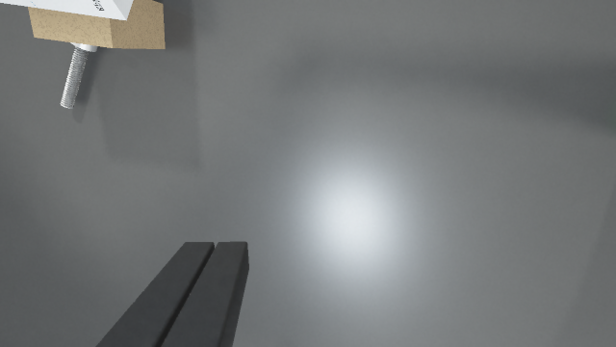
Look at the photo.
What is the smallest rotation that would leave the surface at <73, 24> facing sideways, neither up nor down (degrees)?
90 deg
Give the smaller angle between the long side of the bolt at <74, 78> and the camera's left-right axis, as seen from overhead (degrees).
59 deg
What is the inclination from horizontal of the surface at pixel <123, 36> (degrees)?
90 deg
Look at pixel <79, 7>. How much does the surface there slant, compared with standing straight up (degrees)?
38 deg
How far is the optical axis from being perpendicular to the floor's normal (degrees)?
68 deg
